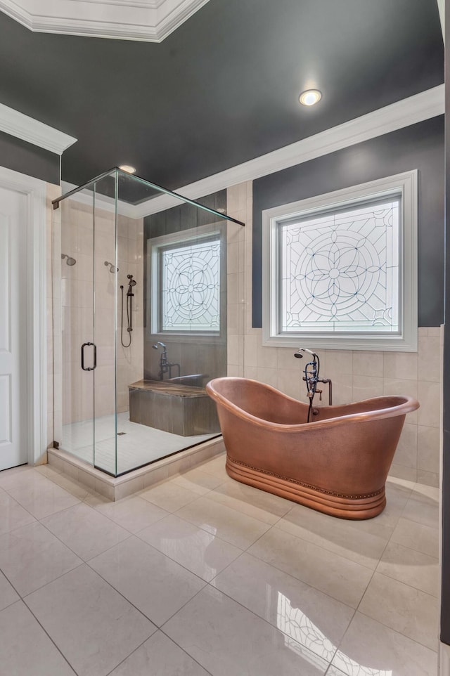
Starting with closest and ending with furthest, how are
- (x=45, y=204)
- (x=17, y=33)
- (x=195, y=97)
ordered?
1. (x=17, y=33)
2. (x=195, y=97)
3. (x=45, y=204)

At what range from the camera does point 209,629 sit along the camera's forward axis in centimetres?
120

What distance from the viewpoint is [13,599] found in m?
1.33

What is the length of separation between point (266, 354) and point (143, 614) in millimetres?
2201

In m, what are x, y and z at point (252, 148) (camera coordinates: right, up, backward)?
(0.24, 1.71, -2.91)

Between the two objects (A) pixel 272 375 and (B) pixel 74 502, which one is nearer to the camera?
(B) pixel 74 502

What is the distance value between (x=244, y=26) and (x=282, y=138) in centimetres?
109

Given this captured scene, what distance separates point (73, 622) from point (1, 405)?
74.7 inches

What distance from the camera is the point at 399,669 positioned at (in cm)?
107

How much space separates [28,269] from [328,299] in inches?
100

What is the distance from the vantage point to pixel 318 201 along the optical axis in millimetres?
2795

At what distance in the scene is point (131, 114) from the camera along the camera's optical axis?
96.4 inches

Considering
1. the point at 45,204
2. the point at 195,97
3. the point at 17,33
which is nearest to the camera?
the point at 17,33

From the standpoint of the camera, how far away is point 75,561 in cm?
155

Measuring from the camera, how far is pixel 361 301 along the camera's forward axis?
2688mm

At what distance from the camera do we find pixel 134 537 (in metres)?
1.72

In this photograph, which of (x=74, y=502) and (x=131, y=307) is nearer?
(x=74, y=502)

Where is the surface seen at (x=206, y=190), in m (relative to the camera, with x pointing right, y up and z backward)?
(-0.21, 1.63, -3.56)

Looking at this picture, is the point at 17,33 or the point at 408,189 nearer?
the point at 17,33

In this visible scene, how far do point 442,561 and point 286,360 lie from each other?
2.45m

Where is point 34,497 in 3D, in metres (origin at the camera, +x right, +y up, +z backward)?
(-1.27, -1.06, -2.15)

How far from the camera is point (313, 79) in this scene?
211 cm

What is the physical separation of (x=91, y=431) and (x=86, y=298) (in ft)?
3.64
